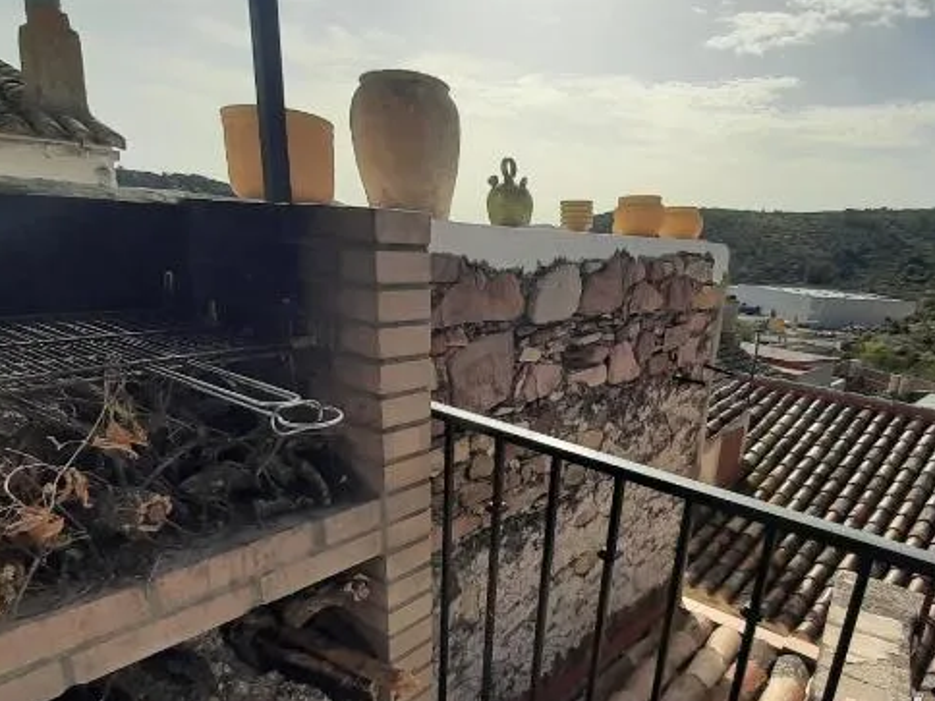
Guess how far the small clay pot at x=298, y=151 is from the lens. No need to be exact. It's about 1.9m away.
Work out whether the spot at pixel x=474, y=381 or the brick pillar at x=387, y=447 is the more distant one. The spot at pixel x=474, y=381.
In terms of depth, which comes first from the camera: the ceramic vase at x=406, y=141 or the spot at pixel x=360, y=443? The spot at pixel x=360, y=443.
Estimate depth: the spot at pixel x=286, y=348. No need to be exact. Around 1.4m.
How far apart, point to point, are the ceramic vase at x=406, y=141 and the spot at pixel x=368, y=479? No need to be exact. About 1.0m, straight-line.
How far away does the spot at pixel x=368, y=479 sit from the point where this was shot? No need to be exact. Depth: 1.4m.
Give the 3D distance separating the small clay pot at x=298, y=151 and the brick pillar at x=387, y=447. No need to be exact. My estimate is 1.0m.
